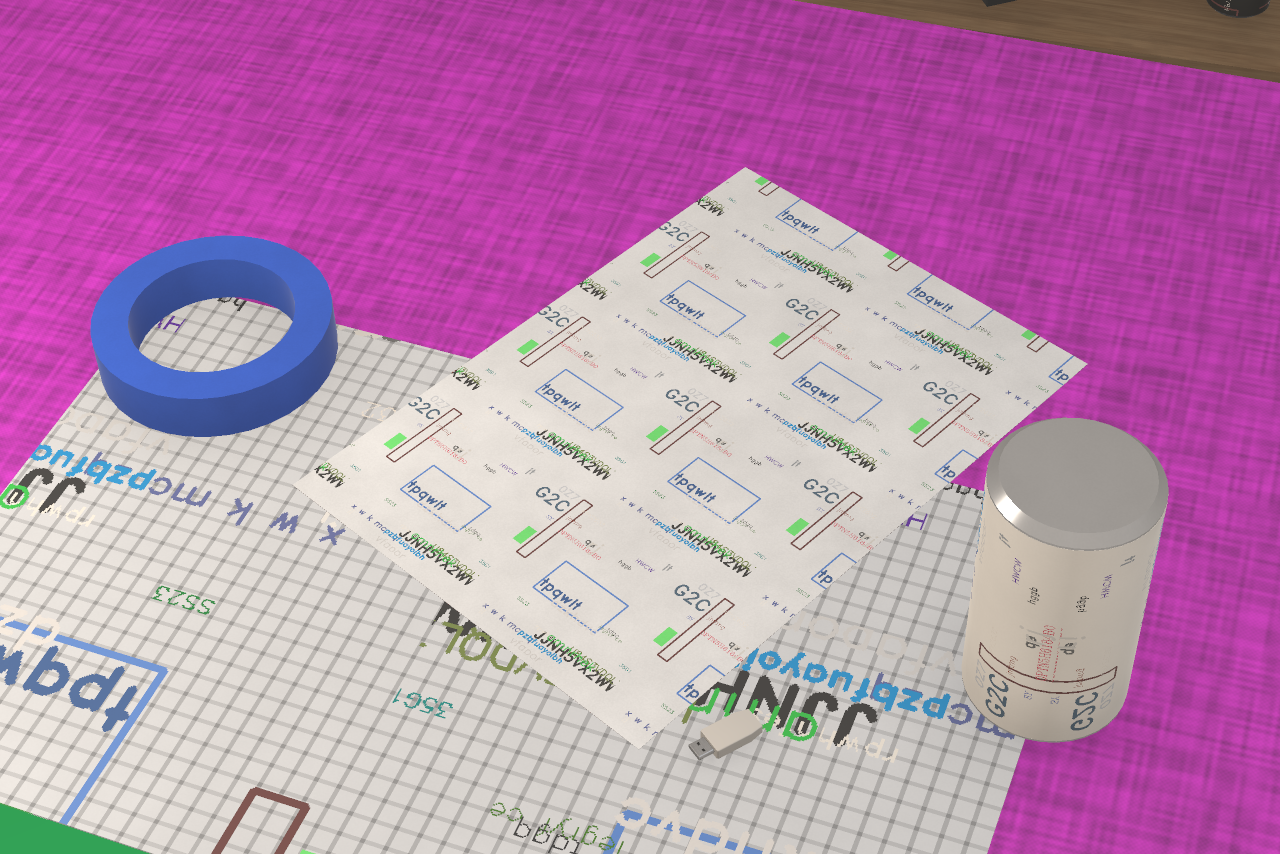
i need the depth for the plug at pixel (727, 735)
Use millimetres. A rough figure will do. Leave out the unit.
916

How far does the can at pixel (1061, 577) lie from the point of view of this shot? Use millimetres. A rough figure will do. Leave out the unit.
844

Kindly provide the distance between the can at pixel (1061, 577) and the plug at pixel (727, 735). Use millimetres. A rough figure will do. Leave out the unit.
154

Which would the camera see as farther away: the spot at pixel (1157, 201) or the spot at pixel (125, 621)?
spot at pixel (1157, 201)

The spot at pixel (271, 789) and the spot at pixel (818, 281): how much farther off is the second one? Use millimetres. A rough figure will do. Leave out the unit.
201

